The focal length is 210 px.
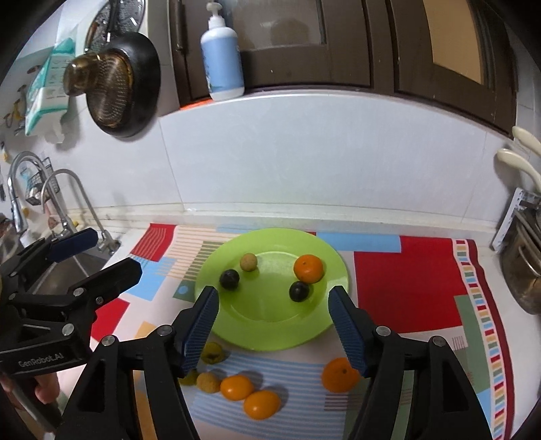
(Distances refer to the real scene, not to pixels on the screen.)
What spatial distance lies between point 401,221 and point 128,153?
56.2 centimetres

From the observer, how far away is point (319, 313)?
0.24 metres

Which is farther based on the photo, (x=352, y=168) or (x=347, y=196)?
(x=347, y=196)

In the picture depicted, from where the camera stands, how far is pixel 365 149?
273 millimetres

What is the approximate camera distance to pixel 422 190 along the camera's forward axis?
0.939ft

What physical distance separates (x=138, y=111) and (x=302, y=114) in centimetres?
27.7

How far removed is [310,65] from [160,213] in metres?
0.43

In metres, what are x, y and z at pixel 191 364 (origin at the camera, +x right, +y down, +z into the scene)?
(-0.033, 0.053, 0.068)

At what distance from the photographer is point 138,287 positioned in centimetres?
30.7

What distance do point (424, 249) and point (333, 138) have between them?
0.826 feet

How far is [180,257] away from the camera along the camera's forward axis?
1.194ft

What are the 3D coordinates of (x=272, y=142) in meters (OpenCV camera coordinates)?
(-0.001, -0.138, 0.298)

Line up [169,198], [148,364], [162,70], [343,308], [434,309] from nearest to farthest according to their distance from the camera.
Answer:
[148,364] → [343,308] → [434,309] → [162,70] → [169,198]

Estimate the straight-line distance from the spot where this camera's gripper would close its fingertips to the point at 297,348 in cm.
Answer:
13.8

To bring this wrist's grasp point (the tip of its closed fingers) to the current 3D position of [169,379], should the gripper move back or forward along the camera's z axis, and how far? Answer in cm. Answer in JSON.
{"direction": "back", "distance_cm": 8.1}

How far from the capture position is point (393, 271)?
0.944 feet

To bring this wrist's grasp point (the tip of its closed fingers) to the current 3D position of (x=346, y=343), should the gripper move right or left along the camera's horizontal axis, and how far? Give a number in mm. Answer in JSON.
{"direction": "right", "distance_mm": 33}

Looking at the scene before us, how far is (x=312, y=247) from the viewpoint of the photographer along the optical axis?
33.2 centimetres

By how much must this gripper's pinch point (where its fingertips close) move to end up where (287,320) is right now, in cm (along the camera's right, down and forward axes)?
(1.7, 7.4, 11.9)

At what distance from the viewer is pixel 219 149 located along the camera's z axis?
12.58 inches

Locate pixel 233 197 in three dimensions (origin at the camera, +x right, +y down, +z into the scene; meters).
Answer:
(-0.074, -0.065, 0.376)

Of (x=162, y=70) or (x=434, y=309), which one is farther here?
(x=162, y=70)

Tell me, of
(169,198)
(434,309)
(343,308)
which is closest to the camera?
(343,308)

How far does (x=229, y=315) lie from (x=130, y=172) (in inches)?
15.16

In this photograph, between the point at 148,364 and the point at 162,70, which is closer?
the point at 148,364

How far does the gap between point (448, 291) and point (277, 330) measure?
279mm

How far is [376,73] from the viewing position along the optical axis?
23.9cm
